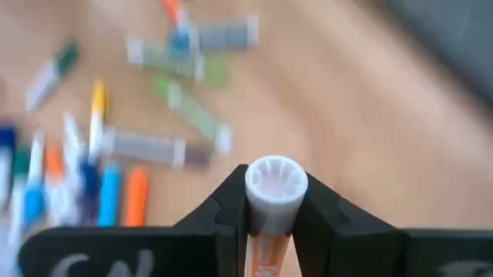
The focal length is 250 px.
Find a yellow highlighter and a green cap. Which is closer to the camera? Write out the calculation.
Yellow highlighter: at (100, 97), depth ≈ 28.7 cm
Green cap: at (23, 152), depth ≈ 25.7 cm
Compare the depths: 25.7 < 28.7
Closer to the camera: green cap
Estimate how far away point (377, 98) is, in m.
0.351
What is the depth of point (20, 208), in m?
0.238
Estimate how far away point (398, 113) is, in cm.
34.8
